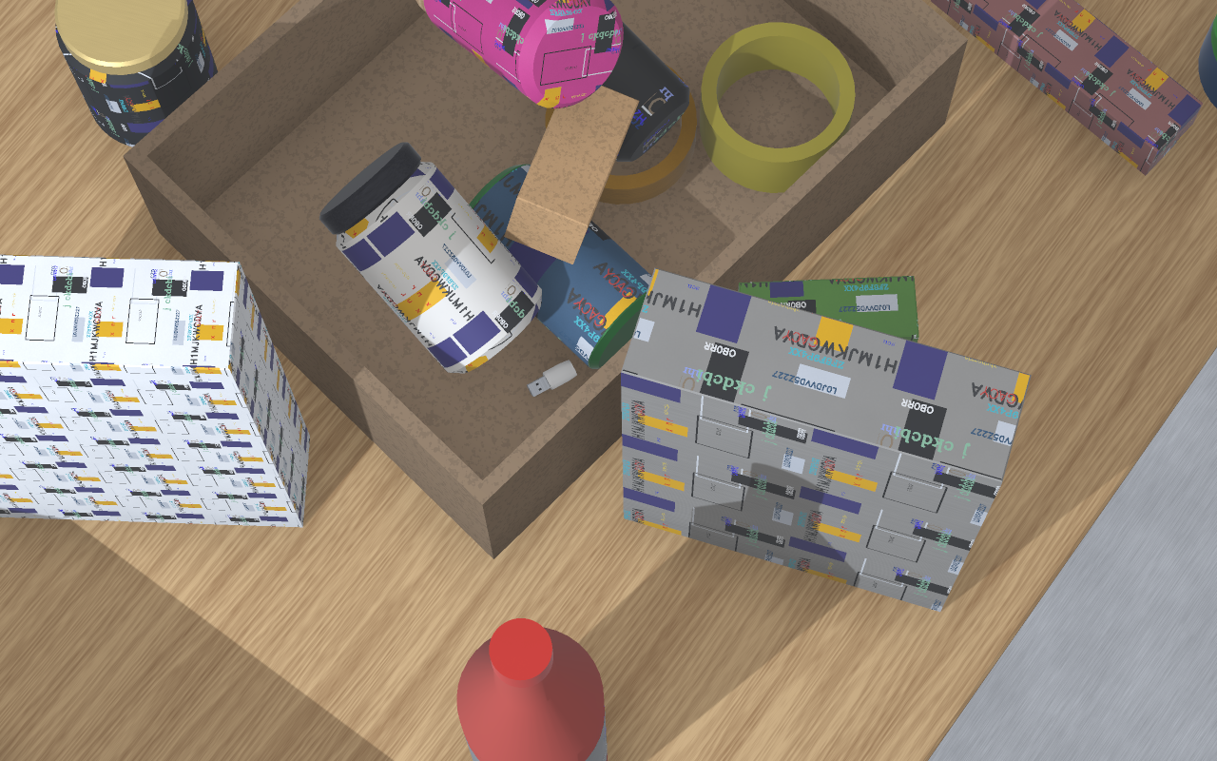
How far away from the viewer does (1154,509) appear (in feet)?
7.295

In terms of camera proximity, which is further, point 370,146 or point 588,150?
point 370,146

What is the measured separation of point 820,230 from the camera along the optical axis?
1.576 m

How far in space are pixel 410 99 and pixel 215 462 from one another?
32.1 cm

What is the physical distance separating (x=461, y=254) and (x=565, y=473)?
14.8 cm

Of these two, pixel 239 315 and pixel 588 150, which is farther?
pixel 588 150

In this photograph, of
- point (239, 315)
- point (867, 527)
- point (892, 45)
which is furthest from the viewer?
point (892, 45)

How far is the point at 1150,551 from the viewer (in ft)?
7.256

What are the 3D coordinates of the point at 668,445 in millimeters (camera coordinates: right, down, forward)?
(32, 35, 1378)

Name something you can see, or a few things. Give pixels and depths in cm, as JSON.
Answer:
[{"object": "plug", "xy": [552, 378], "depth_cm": 155.9}, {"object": "box", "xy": [570, 173], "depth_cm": 147.8}]

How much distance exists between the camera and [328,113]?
1629 mm

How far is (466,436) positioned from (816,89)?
1.040ft

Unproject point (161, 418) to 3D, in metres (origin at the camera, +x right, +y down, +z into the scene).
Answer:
(-0.235, 0.020, 1.347)

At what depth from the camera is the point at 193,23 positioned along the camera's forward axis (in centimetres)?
154.2

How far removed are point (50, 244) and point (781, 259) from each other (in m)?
0.457

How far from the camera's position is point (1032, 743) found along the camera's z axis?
215.9 centimetres

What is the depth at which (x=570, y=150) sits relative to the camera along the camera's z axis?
4.869ft

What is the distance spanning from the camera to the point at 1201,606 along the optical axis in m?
2.196
